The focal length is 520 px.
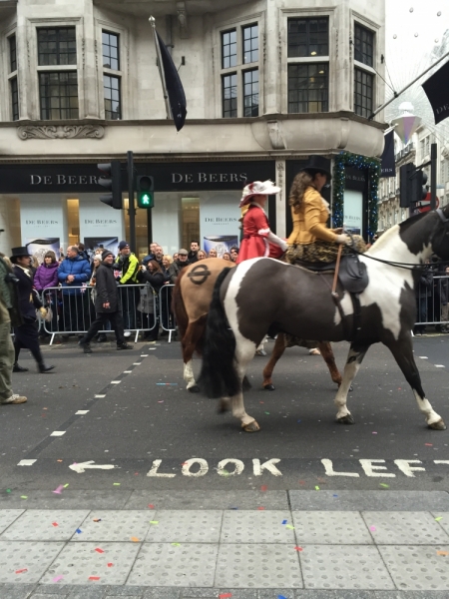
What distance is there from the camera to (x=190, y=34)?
18297 mm

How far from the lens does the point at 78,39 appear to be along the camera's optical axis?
1742 cm

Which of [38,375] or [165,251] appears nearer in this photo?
[38,375]

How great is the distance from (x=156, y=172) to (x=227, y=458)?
15136 millimetres

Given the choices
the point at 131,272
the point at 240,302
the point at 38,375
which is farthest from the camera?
the point at 131,272

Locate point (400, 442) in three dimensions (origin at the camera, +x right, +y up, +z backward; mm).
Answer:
(1582, -1286, -4656)

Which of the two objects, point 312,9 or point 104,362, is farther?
point 312,9

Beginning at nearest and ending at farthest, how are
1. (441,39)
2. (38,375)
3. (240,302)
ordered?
(240,302) → (38,375) → (441,39)

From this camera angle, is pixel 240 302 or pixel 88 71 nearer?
pixel 240 302

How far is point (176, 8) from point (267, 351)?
13.8 meters

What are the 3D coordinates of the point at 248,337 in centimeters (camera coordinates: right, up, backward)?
(23, -36, -484)

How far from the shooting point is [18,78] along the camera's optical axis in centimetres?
1778

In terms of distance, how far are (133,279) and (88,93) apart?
9.19m

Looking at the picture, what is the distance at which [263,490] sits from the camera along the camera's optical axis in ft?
12.1

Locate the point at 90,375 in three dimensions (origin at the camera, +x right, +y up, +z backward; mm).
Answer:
(-2053, -1168, -7930)

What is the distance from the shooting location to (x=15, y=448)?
477 cm

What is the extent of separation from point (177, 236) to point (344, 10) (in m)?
9.40

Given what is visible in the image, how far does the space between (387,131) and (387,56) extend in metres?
3.26

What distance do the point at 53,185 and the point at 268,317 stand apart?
15.4 metres

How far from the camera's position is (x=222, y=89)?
18.4 m

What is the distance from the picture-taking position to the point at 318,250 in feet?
16.5

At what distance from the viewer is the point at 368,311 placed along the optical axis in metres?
4.83

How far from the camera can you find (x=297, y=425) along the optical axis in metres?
5.23
